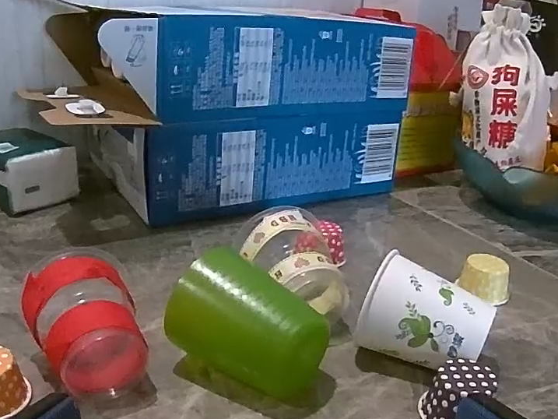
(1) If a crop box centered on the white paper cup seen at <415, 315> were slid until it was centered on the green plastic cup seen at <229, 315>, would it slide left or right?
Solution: left
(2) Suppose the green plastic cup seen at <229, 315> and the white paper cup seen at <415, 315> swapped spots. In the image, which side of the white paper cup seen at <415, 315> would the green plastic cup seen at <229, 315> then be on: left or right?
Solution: right
